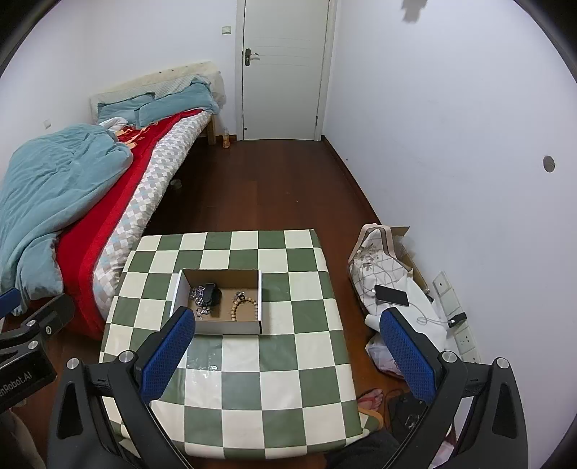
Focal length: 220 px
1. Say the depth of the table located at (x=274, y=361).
About 0.390 m.
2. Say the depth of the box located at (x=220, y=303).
About 0.465 m.
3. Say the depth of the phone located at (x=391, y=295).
About 0.770 m.
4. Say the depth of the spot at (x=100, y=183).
About 0.612 m.
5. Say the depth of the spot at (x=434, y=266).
About 0.777 m.
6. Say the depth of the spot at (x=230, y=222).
About 1.283 m.
